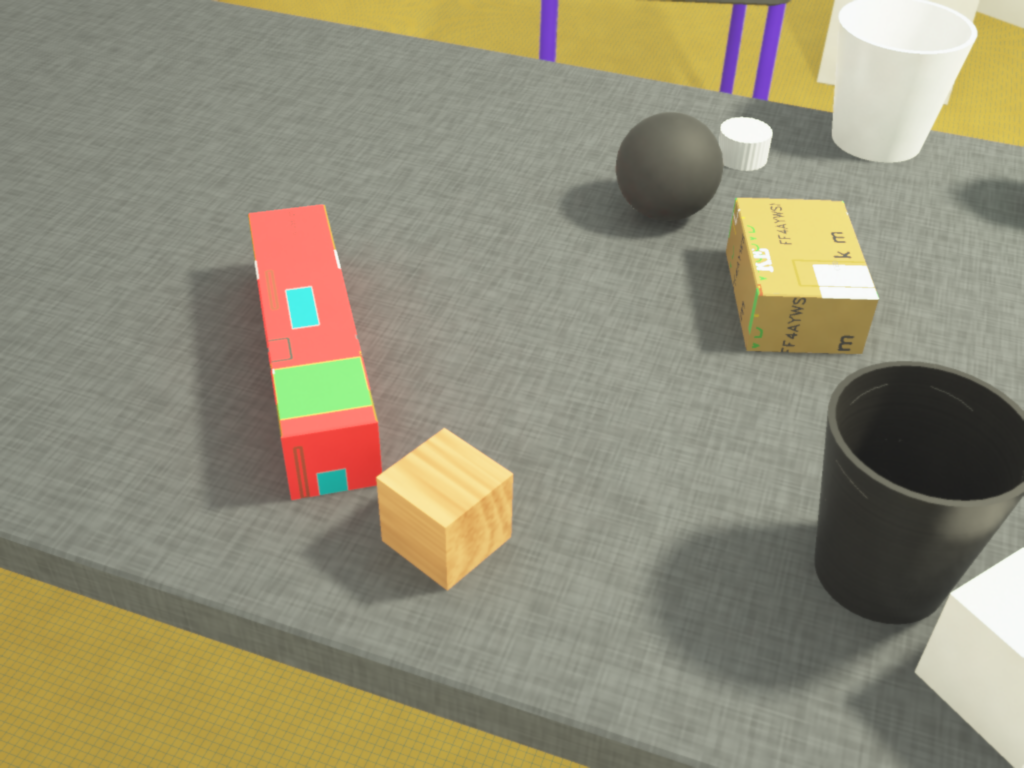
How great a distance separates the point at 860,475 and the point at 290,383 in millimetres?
259

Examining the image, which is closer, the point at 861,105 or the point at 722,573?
the point at 722,573

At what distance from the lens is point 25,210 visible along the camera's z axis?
27.66 inches

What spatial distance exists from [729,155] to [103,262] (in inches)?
16.17

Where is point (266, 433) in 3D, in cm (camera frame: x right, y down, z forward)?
(-12.3, 2.5, 55.8)

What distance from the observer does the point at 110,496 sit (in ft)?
1.720

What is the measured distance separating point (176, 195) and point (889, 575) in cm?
49.9

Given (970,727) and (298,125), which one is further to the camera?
(298,125)

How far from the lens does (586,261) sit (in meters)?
0.674

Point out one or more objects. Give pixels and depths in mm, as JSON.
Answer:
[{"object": "cup", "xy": [924, 451], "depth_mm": 489}, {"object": "ball", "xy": [669, 166], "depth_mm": 661}]

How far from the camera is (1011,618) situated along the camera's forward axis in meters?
0.417

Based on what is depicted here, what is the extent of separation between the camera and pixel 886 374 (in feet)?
1.542

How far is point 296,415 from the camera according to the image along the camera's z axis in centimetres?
50.6

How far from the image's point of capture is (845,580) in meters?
0.472

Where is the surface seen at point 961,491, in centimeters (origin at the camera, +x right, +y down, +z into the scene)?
(19.5, 4.7, 48.2)

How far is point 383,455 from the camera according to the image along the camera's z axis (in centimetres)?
54.8

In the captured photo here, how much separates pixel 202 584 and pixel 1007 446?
34.6cm

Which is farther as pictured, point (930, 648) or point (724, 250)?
point (724, 250)
